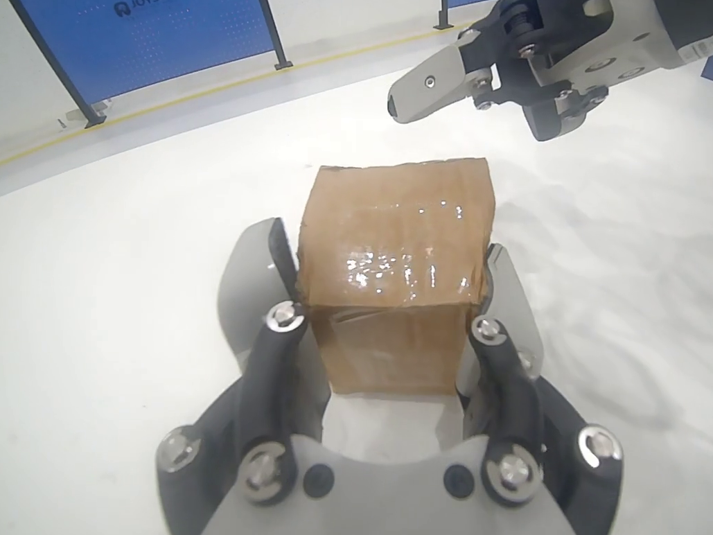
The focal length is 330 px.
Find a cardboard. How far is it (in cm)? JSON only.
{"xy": [393, 243], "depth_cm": 11.8}
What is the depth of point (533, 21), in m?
0.121
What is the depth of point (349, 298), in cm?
11.0
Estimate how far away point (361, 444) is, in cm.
15.2
